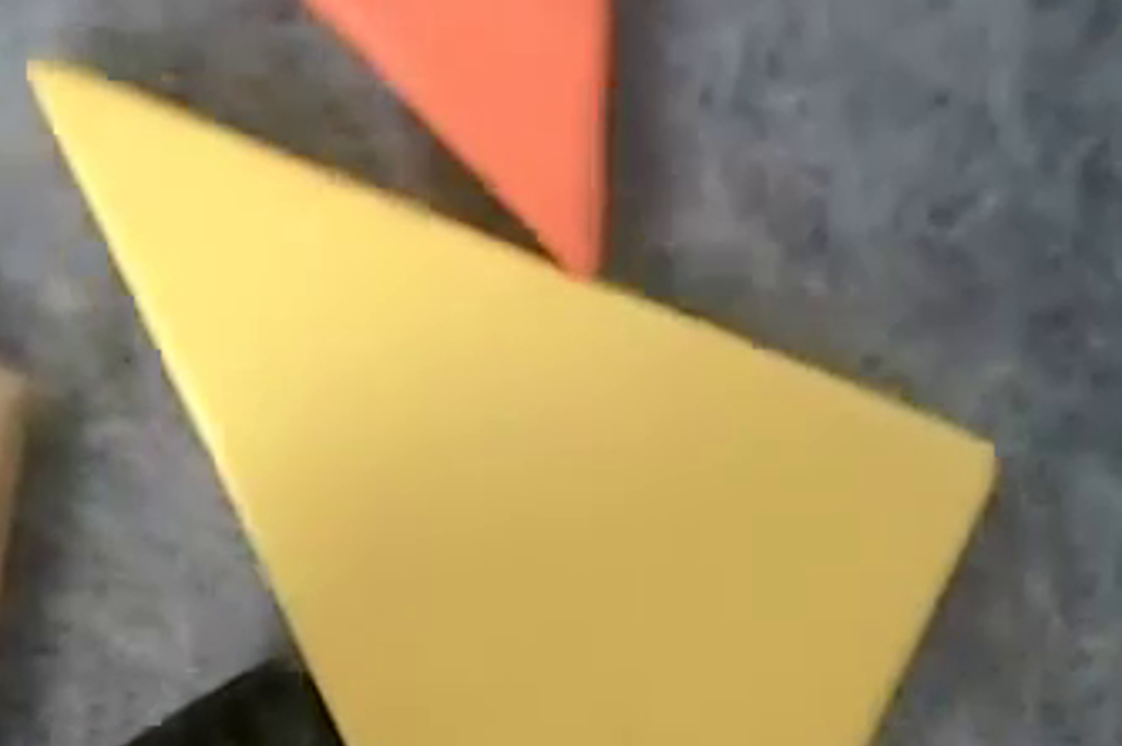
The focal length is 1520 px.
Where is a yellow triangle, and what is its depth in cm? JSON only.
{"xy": [606, 566], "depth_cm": 10.5}
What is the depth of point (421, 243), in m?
0.10
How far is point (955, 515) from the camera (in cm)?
10.4
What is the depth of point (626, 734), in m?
0.11
